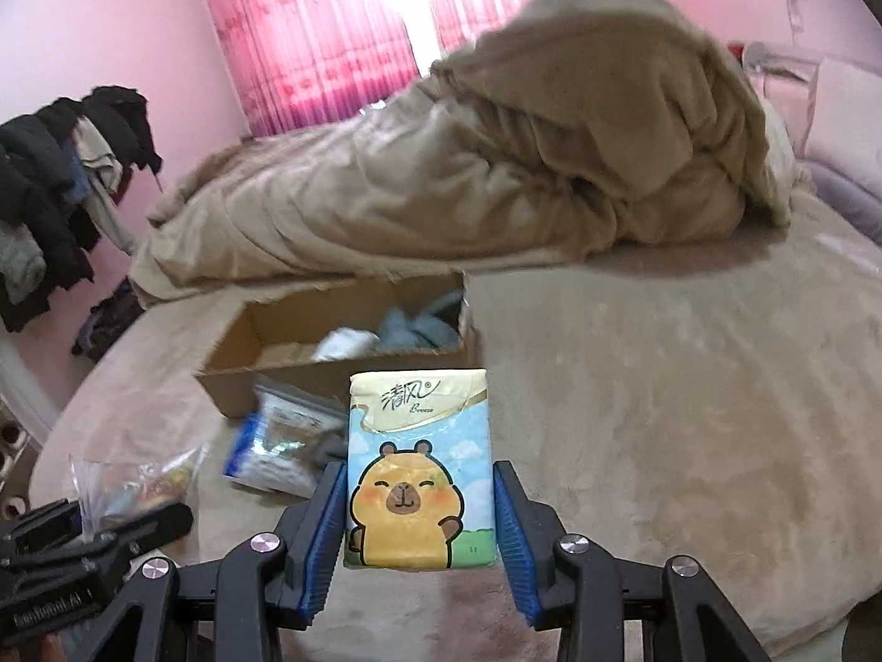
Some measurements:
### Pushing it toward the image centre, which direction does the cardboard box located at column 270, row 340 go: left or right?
Right.

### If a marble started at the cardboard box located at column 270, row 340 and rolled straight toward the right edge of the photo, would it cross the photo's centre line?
Yes.

